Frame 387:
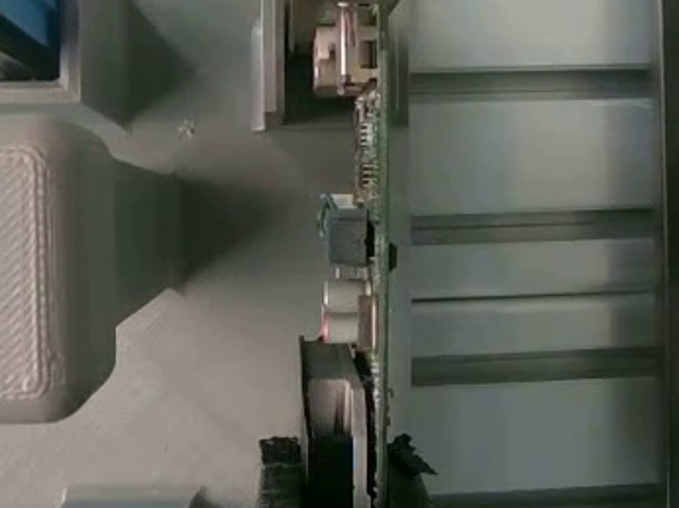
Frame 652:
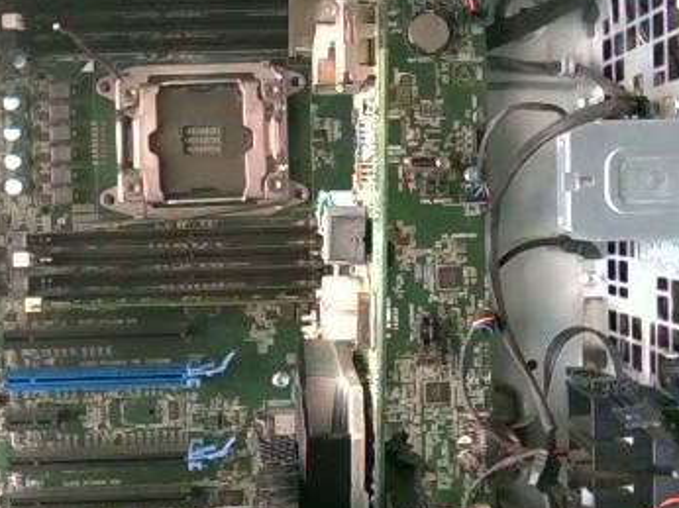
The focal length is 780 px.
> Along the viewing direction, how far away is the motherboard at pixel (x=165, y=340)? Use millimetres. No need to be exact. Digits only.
382
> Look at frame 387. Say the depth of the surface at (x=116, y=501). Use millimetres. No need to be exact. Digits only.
207
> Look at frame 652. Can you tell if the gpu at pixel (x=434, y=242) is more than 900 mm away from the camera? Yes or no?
no
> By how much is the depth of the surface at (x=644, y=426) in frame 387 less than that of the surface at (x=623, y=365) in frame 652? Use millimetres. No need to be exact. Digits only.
170
